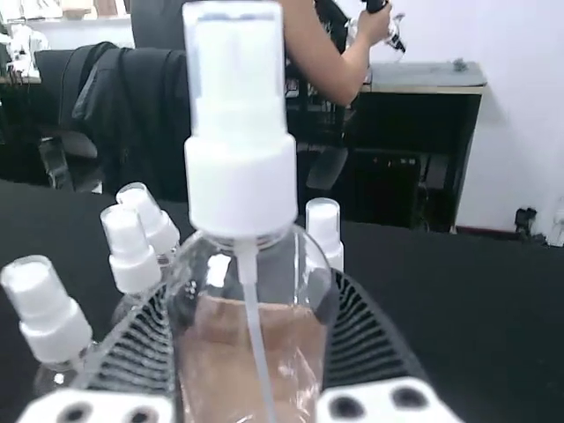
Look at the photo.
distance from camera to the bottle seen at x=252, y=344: 9.7 centimetres
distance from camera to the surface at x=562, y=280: 34.3 centimetres
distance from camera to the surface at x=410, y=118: 136.0 centimetres
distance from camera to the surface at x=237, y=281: 9.3 centimetres
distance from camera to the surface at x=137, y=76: 55.8 centimetres
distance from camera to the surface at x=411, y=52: 145.5 centimetres
